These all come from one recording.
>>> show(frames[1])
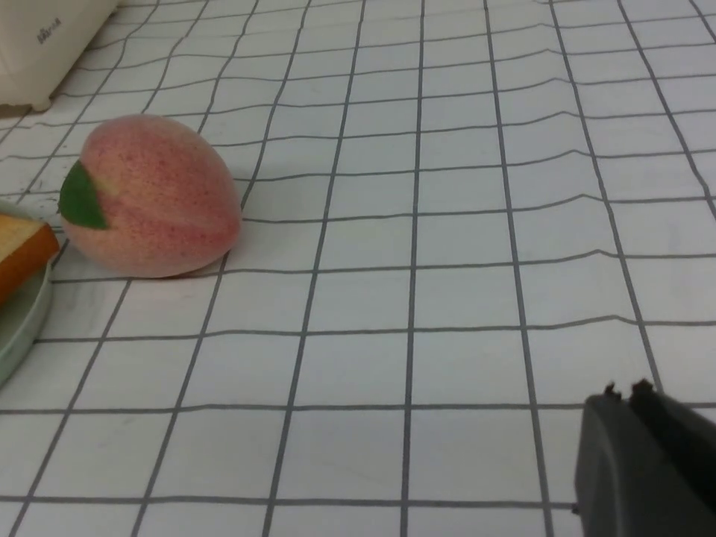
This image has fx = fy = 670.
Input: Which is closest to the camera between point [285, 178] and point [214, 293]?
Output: point [214, 293]
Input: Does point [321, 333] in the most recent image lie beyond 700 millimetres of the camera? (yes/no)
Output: no
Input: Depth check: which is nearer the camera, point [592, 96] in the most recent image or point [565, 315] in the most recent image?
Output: point [565, 315] in the most recent image
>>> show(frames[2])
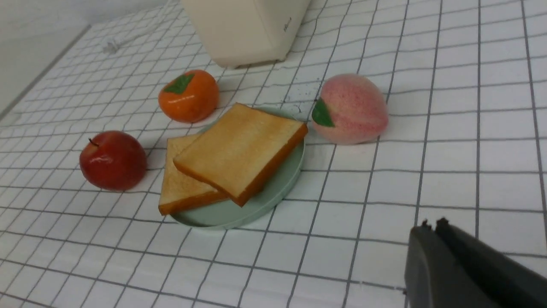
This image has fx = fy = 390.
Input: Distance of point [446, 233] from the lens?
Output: 103 millimetres
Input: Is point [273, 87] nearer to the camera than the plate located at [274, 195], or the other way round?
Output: the plate located at [274, 195]
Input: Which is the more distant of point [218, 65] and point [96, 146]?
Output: point [218, 65]
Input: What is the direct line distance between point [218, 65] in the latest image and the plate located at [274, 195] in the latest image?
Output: 297 millimetres
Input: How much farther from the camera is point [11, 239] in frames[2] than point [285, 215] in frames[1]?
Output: 201 millimetres
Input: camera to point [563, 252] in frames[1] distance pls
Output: 312 millimetres
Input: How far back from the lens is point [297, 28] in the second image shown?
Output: 606 millimetres
